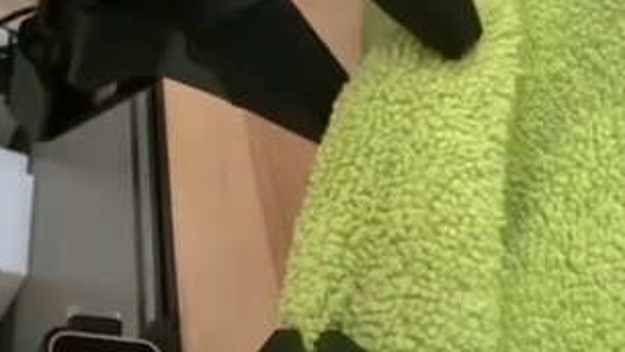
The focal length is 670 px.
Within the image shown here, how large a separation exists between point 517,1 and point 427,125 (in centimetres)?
3.3

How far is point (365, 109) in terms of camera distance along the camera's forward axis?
123mm

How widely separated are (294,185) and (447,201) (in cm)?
8.1

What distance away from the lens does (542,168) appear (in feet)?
0.41

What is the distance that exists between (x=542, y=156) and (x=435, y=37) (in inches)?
1.14

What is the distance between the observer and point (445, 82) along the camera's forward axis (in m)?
0.12

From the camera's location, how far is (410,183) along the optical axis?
0.375ft

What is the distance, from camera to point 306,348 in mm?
98

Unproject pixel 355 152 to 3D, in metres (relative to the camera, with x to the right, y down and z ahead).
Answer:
(0.007, -0.004, 0.120)

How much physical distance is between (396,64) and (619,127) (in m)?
0.04

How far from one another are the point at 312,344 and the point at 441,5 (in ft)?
0.21

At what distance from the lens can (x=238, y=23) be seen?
163 mm

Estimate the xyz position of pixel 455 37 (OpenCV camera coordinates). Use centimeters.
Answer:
(2.5, -2.4, 12.2)

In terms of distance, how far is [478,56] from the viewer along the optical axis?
12.5 cm

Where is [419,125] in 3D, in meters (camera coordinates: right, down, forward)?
(0.018, -0.008, 0.119)

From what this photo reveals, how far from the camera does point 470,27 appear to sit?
0.12 metres

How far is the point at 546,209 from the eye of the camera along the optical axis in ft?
0.39

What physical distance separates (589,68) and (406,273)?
0.05 m
